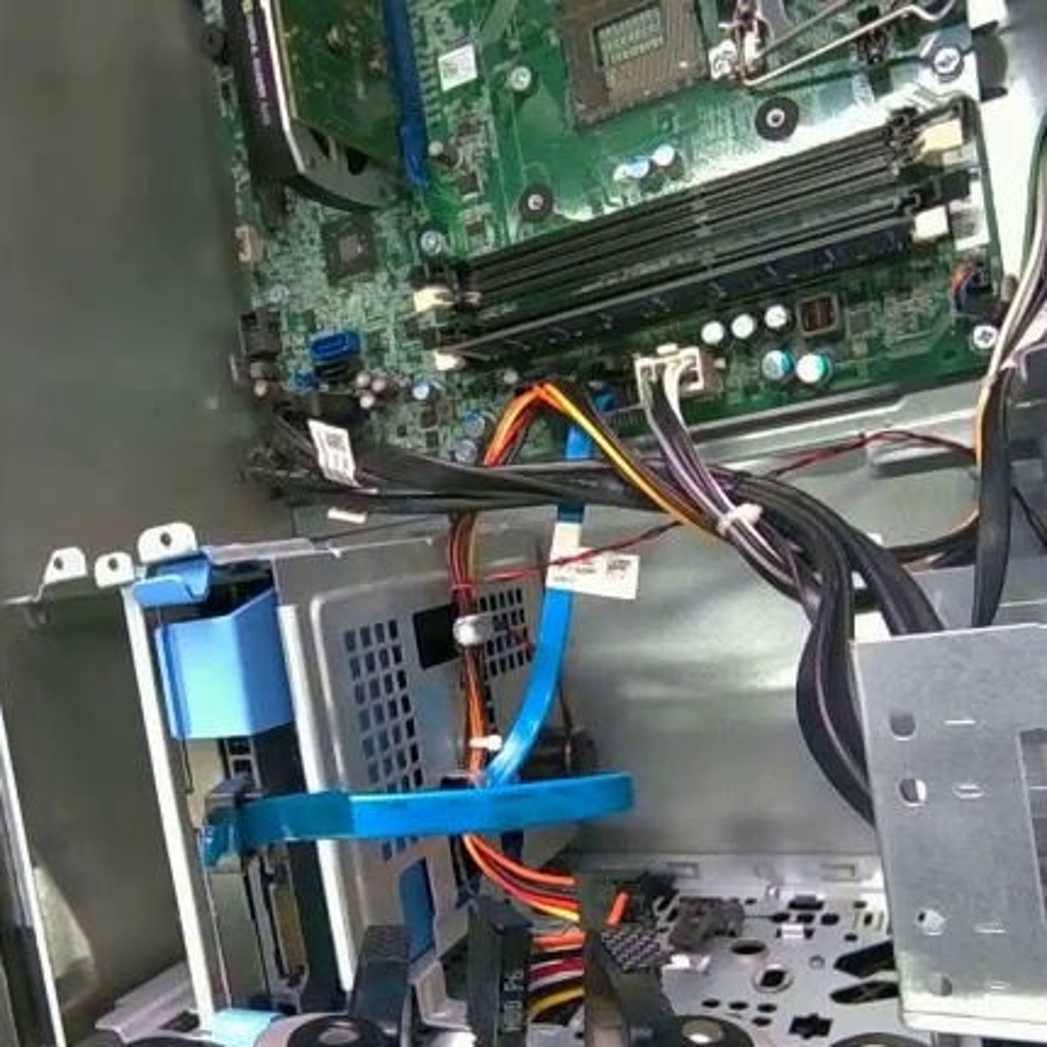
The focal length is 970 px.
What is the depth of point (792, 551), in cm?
22.9
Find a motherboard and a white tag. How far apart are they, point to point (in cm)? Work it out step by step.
Motherboard: pixel (497, 196), depth ≈ 31.5 cm
White tag: pixel (609, 573), depth ≈ 26.7 cm
Gap in the image plane ≈ 12.8 cm
Depth gap = 31.5 - 26.7 = 4.8 cm
Straight-line distance = sqrt(gap in the image plane^2 + depth gap^2) = sqrt(12.8^2 + 4.8^2) = 13.7 cm
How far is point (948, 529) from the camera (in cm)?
27.5
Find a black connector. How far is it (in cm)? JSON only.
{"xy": [502, 936], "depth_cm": 16.3}
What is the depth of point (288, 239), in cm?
35.6
